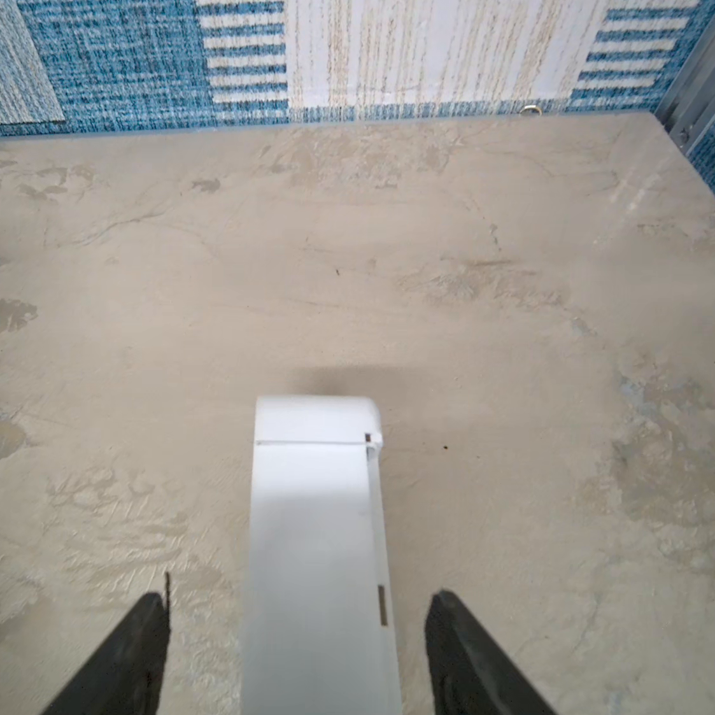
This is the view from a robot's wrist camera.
Along the approach direction, how far must the gripper still advance to reach the white box-shaped alarm clock at x=315, y=530?
(A) 1.0 cm (B) 7.7 cm (C) 3.9 cm (D) 2.0 cm
Answer: (C) 3.9 cm
By how much, and which way, is the white box-shaped alarm clock at x=315, y=530 off to the side of the gripper?
Answer: 0.5 cm to the right
